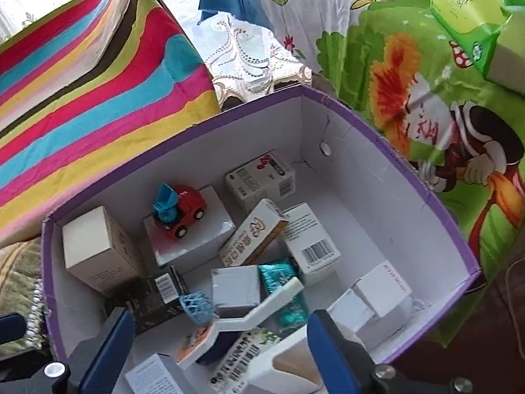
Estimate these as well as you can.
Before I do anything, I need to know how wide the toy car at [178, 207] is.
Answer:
2.0 inches
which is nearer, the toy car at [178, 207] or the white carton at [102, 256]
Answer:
The white carton
